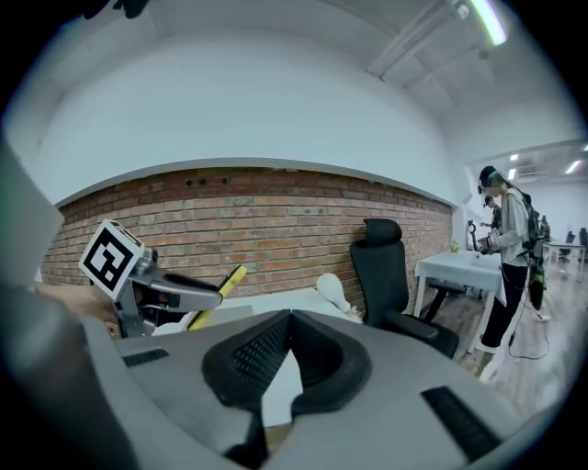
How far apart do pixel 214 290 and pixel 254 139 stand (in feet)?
2.10

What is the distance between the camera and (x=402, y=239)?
999 millimetres

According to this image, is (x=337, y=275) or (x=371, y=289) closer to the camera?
(x=371, y=289)

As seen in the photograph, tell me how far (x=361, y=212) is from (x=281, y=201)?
1.753ft

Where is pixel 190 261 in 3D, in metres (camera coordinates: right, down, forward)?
(-0.514, 0.114, 0.595)

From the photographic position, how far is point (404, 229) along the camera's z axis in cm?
100.4

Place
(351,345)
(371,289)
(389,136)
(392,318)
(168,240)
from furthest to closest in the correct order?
(389,136)
(371,289)
(168,240)
(392,318)
(351,345)

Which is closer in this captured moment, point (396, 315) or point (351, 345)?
point (351, 345)

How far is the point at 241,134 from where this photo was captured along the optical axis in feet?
1.71

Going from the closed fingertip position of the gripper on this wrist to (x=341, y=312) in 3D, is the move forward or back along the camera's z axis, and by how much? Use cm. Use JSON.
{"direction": "forward", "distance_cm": 39.0}

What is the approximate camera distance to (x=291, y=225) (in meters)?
0.73

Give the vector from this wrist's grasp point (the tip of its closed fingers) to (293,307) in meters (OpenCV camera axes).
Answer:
(0.005, 0.250, 0.469)

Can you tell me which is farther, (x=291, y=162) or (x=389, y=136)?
(x=389, y=136)

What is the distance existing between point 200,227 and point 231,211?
6.87 inches

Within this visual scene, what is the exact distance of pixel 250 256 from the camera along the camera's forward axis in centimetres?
68.0

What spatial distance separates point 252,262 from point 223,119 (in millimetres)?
714

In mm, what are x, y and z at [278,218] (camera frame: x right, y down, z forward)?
(-78, -106, 715)

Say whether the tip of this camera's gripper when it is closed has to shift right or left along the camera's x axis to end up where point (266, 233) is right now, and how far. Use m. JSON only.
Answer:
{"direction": "left", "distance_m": 0.131}

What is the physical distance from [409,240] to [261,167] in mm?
1308

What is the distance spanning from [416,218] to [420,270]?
0.49 meters

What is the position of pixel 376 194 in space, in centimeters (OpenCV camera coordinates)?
(59.7, -32.1, 89.8)

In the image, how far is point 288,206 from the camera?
0.72 meters

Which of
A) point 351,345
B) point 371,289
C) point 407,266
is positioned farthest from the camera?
point 407,266

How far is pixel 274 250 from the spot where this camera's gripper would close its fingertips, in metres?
0.61

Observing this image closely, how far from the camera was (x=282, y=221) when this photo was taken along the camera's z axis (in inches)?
28.35

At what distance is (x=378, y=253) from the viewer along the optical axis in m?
0.76

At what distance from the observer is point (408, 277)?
104.5 cm
